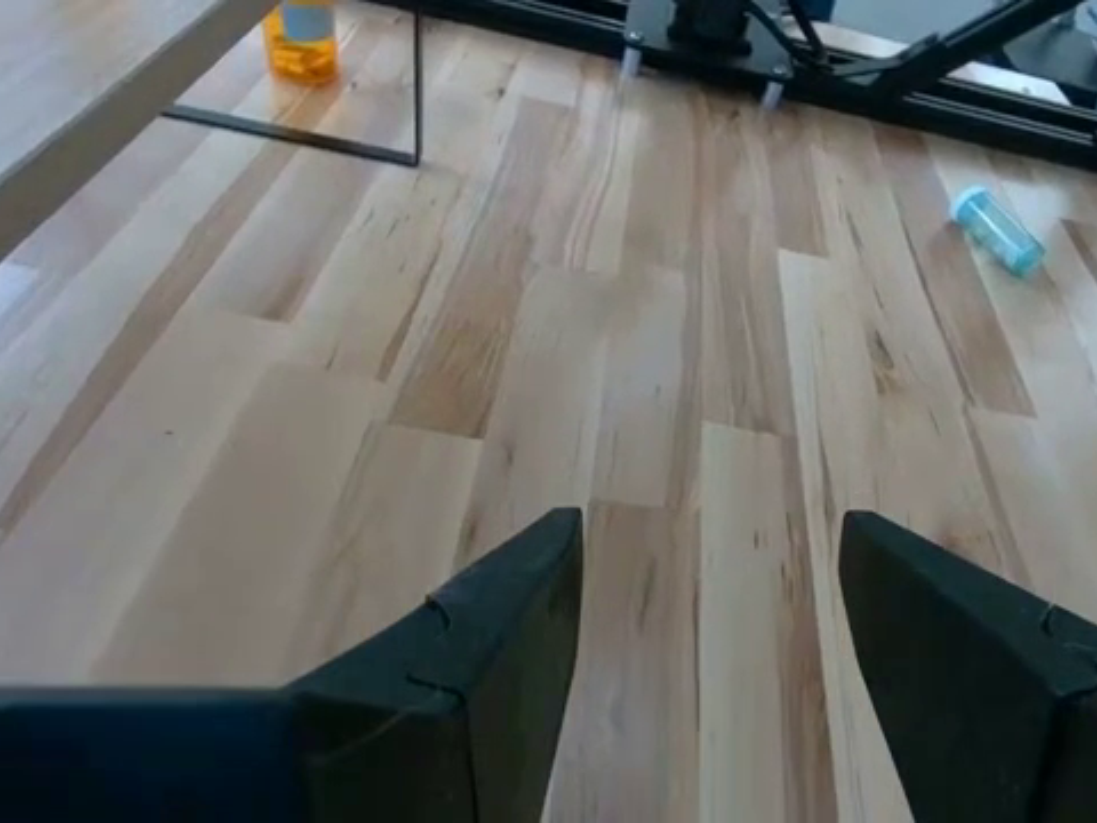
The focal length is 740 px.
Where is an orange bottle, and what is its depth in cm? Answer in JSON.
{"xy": [300, 42], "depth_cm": 42.2}
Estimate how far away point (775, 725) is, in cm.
24.5
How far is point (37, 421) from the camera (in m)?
0.257
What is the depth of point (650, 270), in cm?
38.8
